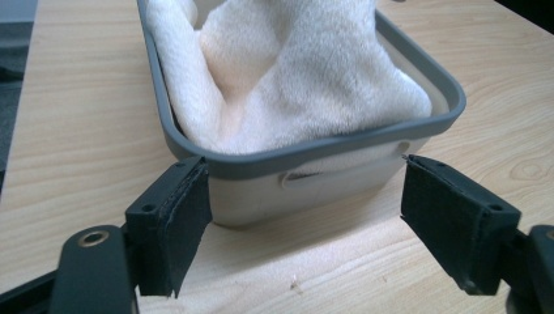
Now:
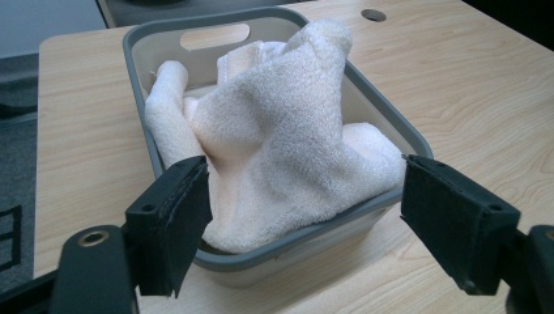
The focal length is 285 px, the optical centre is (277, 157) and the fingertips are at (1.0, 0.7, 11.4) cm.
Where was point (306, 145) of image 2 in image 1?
[332, 34]
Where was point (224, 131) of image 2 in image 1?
[234, 43]
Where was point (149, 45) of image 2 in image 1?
out of view
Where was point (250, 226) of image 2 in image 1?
[255, 141]
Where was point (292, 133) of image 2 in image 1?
[317, 20]
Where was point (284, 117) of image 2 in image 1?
[308, 4]
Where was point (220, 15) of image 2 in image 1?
out of view
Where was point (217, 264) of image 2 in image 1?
[216, 163]
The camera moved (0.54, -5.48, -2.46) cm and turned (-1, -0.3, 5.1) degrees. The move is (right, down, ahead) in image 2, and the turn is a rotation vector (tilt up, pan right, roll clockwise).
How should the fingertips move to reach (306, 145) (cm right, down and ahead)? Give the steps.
In image 1: (332, 34)
Lens distortion: small
Corrected for the turn = (332, 34) rotated by (1, 0.3, -5.1) degrees = (323, 23)
Parallax in y = 23 - 145 = -122 px
Pixels from centre = 23 - 157 = -134 px
Depth = (focal length * move down - pixels from centre * move ahead) / parallax = (285 * (-5.48) - (-134) * (-2.46)) / (-122) = (-1561.8 - 329.64) / (-122) = -1891.44 / (-122) = 15.5 cm
Right of the camera = (x - centre x) * depth / focal length = (306 - 277) * 15.5 / 285 = 1.6 cm
Down from the camera = (y - centre y) * depth / focal length = (145 - 157) * 15.5 / 285 = -0.7 cm
From the fingertips = (right, down, depth) - fingertips = (1.6, -0.7, 15.5) - (1.0, 0.7, 11.4) = (0.6, -1.4, 4.1) cm
Between the fingers? no
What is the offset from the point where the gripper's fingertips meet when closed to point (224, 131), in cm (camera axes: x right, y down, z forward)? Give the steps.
In image 1: (234, 43)
Lens distortion: small
Corrected for the turn = (234, 43) rotated by (1, 0.3, -5.1) degrees = (225, 42)
Parallax in y = 42 - 131 = -89 px
Pixels from centre = 42 - 157 = -115 px
Depth = (focal length * move down - pixels from centre * move ahead) / parallax = (285 * (-5.48) - (-115) * (-2.46)) / (-89) = (-1561.8 - 282.9) / (-89) = -1844.7 / (-89) = 20.7 cm
Right of the camera = (x - centre x) * depth / focal length = (224 - 277) * 20.7 / 285 = -3.8 cm
Down from the camera = (y - centre y) * depth / focal length = (131 - 157) * 20.7 / 285 = -1.9 cm
From the fingertips = (right, down, depth) - fingertips = (-3.8, -1.9, 20.7) - (1.0, 0.7, 11.4) = (-4.8, -2.6, 9.3) cm
Between the fingers? no
